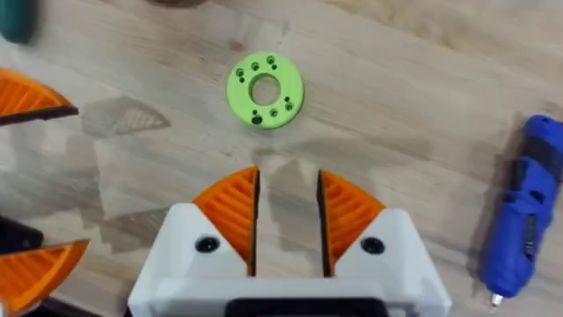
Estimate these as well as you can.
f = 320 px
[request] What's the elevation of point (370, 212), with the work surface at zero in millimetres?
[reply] It's 267 millimeters up.
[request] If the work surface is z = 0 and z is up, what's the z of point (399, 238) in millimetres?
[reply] It's 286 millimeters up.
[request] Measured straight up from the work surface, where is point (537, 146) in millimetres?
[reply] It's 27 millimeters up.
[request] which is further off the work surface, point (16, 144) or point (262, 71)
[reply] Point (262, 71) is higher.
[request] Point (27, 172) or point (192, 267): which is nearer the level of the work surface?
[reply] Point (27, 172) is lower.
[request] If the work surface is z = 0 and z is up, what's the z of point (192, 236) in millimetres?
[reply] Its height is 286 millimeters.
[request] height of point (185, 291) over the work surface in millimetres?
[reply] It's 309 millimeters up.
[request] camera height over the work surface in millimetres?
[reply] It's 395 millimeters up.
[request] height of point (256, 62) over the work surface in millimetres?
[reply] Its height is 18 millimeters.
